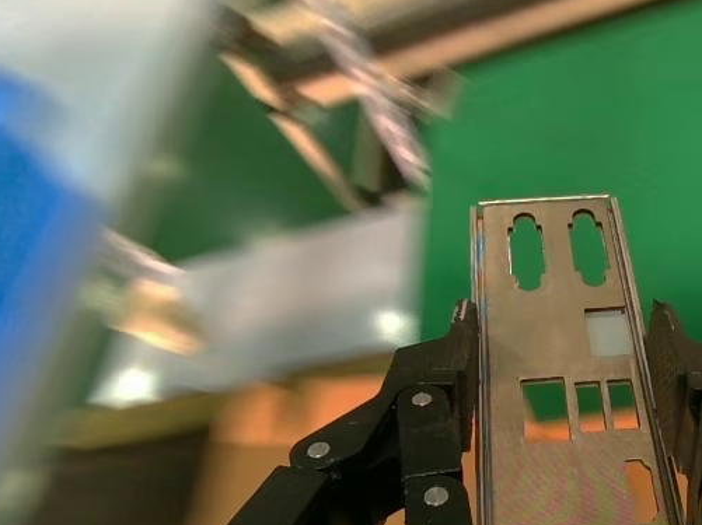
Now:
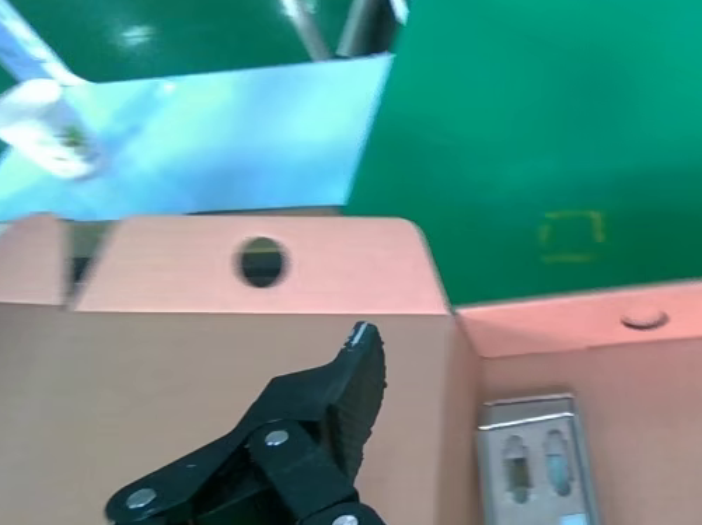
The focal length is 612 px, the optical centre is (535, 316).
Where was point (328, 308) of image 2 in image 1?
hidden
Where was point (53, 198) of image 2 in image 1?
[179, 373]
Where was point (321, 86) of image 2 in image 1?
[364, 240]
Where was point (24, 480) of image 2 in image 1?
out of view
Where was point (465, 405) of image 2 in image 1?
hidden
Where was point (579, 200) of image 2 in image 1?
hidden
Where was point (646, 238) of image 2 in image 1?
hidden
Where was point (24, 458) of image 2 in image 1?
out of view
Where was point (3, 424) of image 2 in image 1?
out of view
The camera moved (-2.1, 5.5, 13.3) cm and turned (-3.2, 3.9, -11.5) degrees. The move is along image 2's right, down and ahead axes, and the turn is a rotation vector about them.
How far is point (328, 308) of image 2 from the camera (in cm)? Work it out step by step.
Match in image 1: hidden, so can't triangulate
Estimated depth: about 27.5 cm
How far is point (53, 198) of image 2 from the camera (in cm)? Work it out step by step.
Match in image 1: (179, 373)
Lens distortion: small
Corrected for the turn = (179, 373) rotated by (3.2, -3.9, 11.5) degrees = (120, 261)
Parallax in x = 120 - 53 = 67 px
Pixels from centre = 120 - 535 = -415 px
Depth = (focal length * move right - pixels from centre * move ahead) / parallax = (612 * (-2.1) - (-415) * 13.3) / 67 = (-1285.2 - (-5519.5)) / 67 = 4234.3 / 67 = 63.2 cm
